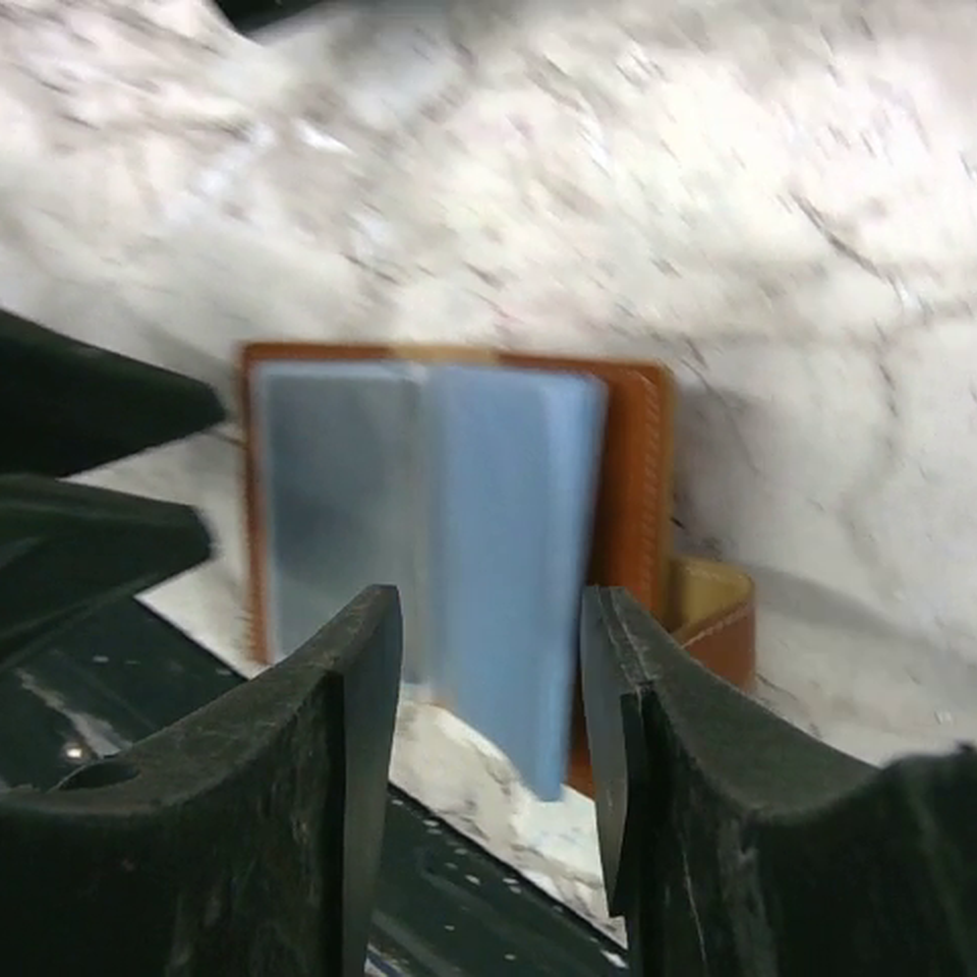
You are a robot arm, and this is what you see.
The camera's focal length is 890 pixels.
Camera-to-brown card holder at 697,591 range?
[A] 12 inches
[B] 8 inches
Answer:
[B] 8 inches
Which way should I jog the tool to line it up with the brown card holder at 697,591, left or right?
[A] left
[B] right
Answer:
[B] right
